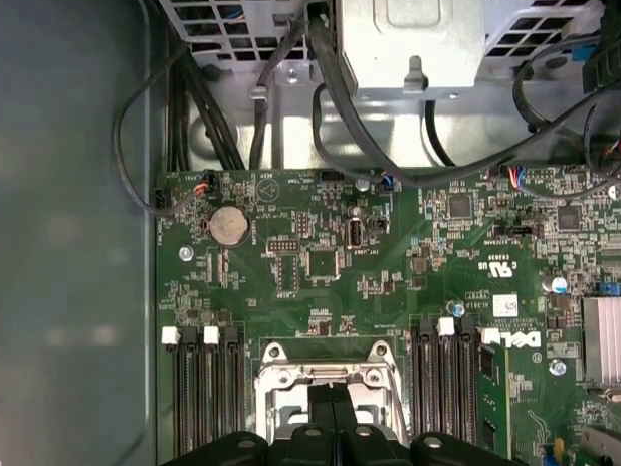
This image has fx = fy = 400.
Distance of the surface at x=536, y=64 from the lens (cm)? Approximately 23.0 centimeters.
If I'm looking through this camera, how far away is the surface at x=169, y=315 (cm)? Looks like 20.9 centimeters.
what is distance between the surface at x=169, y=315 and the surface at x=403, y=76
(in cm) roughly 16.1 centimeters
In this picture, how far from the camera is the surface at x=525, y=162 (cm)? Approximately 22.5 centimeters.
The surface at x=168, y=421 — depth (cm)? I'd estimate 20.4 centimeters.
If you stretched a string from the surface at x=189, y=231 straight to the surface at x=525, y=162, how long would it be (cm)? Somewhere around 19.0 centimeters.
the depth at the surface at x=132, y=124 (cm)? 19.0 centimeters or so.
